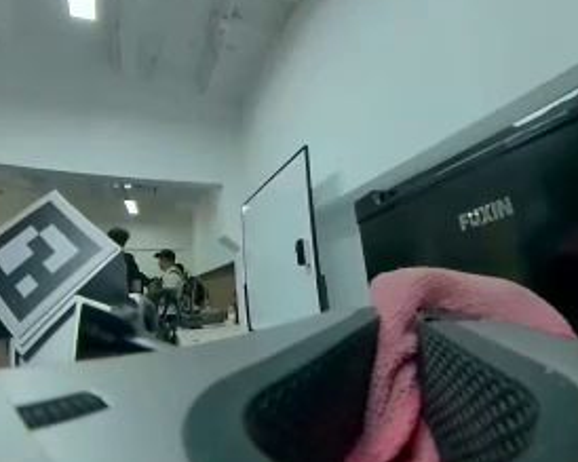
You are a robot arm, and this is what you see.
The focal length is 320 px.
true distance pixel [230, 155] to pixel [197, 146] - 348 mm
d(pixel [566, 28], pixel [494, 422]) - 800 mm
pixel [566, 28] distance from viewpoint - 415 mm
farthest of pixel [260, 178] and pixel [230, 155] - pixel [230, 155]
